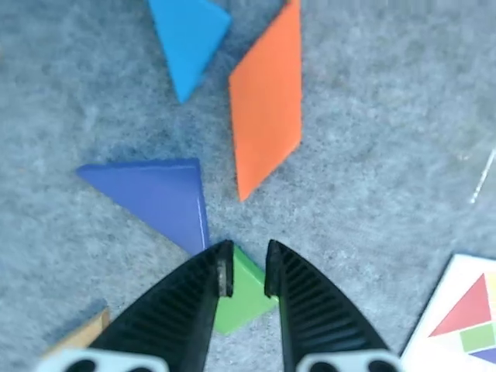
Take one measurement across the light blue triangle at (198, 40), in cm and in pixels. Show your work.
Actual size ~ 2.2 cm
Opposite edges: (164, 51), (227, 32)
Apparent size = sqrt((227 - 164)**2 + (51 - 32)**2) = 66 px
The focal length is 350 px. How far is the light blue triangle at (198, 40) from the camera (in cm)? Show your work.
Depth = focal length * actual size / apparent size = 350 * 2.2 / 66 = 11.7 cm
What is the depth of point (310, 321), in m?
0.088
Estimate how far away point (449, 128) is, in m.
0.136
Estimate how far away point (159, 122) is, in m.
0.137
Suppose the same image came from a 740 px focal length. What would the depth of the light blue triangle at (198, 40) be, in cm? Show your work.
Depth = focal length * actual size / apparent size = 740 * 2.2 / 66 = 24.7 cm
